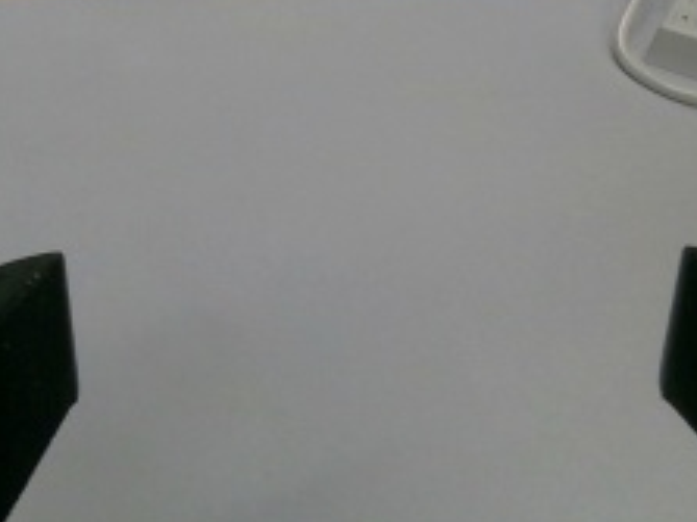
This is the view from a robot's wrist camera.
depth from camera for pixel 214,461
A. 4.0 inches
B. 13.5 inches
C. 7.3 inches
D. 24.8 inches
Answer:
C
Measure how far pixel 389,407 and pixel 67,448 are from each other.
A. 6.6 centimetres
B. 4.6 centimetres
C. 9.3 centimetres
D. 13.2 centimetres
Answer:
C
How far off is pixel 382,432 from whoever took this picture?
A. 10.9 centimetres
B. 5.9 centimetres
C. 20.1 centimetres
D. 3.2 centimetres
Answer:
C
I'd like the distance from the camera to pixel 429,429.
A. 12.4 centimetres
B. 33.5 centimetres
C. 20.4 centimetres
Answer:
C
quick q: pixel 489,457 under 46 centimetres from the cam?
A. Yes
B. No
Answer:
A
